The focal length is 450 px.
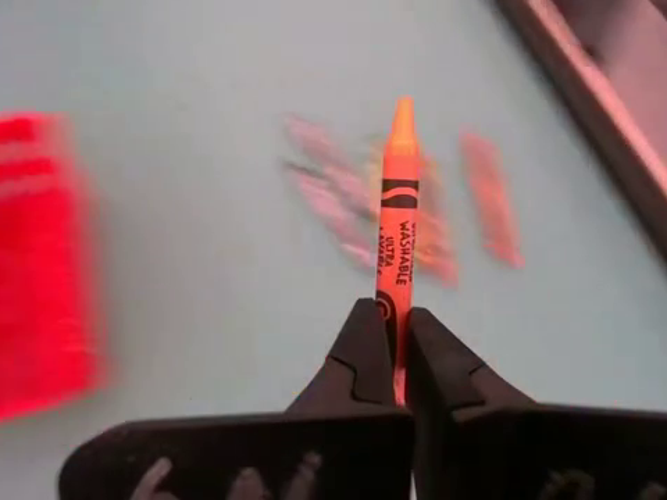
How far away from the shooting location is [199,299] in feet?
0.857

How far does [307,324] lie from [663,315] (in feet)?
0.670

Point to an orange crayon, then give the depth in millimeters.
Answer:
[392,209], 94 millimeters

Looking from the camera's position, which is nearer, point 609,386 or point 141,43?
point 609,386

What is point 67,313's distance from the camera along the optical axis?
0.257 metres

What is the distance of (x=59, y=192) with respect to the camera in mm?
281

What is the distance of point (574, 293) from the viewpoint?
25.5 centimetres

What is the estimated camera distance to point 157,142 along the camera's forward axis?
303 mm

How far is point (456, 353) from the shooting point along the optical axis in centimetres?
7.7

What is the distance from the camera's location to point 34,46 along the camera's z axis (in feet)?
1.104

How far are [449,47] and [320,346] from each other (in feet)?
0.789

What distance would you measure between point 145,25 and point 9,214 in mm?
170

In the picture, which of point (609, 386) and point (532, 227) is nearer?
point (609, 386)

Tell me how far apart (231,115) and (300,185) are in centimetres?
7.4

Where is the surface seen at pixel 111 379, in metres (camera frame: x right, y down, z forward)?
(-0.119, 0.070, 0.245)

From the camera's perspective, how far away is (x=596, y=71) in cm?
30.6

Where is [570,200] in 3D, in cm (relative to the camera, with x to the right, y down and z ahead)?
(15.2, -3.1, 27.9)

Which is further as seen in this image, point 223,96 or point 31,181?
point 223,96
